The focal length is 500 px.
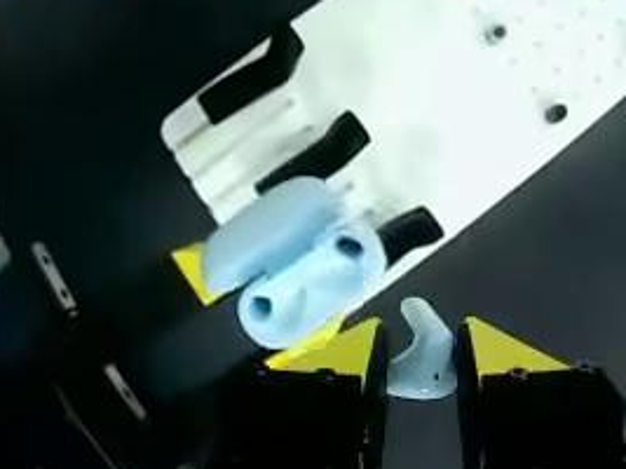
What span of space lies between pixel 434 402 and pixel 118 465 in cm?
24.5

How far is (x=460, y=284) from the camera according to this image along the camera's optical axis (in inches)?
11.37

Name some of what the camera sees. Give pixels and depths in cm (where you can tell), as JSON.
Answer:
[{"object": "pale earbud", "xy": [418, 359]}, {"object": "white board", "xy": [488, 48], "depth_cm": 26.6}, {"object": "open light-blue earbud case", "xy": [282, 245], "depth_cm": 15.0}]

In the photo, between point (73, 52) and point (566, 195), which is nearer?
point (566, 195)

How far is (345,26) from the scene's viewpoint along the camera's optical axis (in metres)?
0.276

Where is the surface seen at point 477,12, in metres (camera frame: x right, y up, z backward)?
(0.095, 0.133, -0.264)

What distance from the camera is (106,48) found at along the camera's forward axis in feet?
0.998

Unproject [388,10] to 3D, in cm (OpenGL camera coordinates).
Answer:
(4.1, 13.2, -27.1)

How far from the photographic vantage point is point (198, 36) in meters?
0.294

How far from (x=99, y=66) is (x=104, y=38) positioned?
0.064ft

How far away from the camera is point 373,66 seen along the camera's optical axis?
276 millimetres

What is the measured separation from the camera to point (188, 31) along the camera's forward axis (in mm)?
295

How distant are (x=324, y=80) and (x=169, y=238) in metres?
0.138

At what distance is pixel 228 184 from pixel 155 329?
11.1 cm

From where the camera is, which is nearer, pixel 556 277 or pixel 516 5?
pixel 516 5

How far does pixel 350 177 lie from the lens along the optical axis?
0.935 ft

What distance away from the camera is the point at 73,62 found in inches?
12.15
